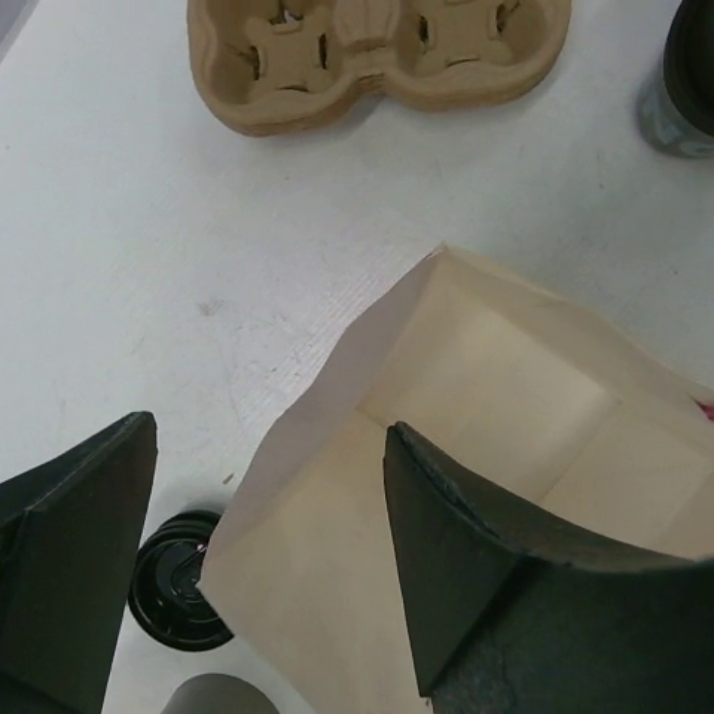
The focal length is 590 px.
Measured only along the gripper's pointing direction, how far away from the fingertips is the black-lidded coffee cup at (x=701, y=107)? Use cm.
18.1
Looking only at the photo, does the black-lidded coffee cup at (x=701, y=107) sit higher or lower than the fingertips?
higher
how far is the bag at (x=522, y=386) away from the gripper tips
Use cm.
28.6
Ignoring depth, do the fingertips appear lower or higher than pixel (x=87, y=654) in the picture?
higher
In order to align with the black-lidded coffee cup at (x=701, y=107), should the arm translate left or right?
right
